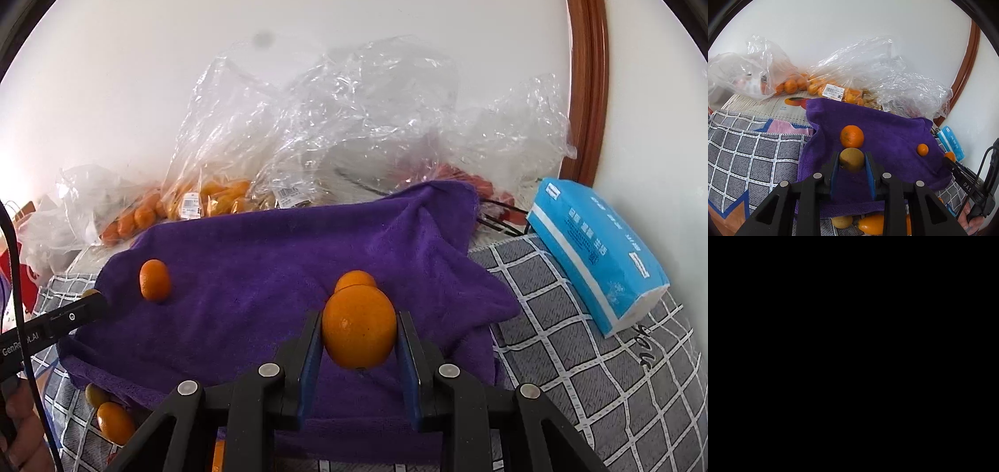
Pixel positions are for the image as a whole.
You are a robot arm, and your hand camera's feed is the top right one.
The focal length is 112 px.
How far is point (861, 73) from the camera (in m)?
0.292
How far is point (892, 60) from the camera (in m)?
0.321
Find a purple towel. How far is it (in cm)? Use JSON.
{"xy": [890, 130], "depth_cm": 27.5}
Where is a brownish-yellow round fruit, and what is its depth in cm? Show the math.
Location: (851, 159)
Edge pixels: (852, 147), (852, 172)
Size in the image = 172 - 147 = 25 px
True size: about 2.5 cm
Distance = focal length * true size / size in the image = 112 * 2.5 / 25 = 11.2 cm
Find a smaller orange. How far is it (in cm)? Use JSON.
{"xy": [922, 150], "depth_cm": 23.4}
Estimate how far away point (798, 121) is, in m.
0.203
